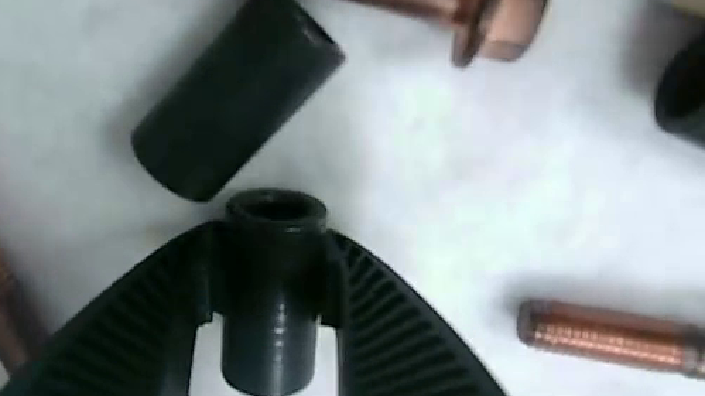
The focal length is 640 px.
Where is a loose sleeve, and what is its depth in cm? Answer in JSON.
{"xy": [240, 94], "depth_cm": 9.9}
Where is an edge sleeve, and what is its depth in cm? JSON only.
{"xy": [700, 94], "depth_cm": 9.5}
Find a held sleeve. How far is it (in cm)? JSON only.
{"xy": [269, 313], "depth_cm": 11.5}
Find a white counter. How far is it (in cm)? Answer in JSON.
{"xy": [424, 173], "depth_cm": 11.0}
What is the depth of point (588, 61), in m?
0.102
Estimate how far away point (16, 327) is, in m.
0.121
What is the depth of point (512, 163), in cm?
10.8
